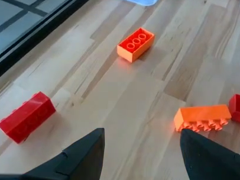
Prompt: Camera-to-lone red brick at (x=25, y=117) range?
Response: 0.229 m

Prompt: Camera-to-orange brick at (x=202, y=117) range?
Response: 0.238 m

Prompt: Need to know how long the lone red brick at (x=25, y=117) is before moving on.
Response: 0.063 m

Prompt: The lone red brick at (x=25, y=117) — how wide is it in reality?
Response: 0.033 m

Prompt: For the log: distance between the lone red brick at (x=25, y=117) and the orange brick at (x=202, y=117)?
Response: 0.216 m

